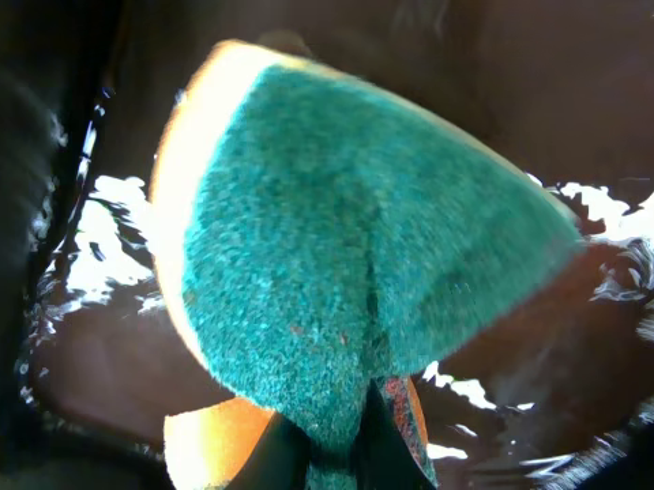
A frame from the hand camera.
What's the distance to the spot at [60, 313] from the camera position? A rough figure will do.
5 inches.
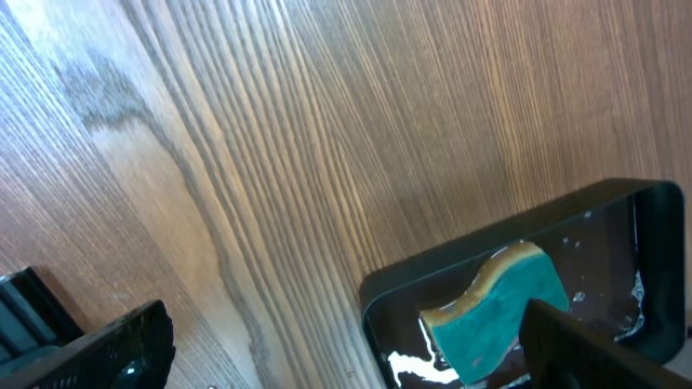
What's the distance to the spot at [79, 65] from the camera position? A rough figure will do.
9 inches.
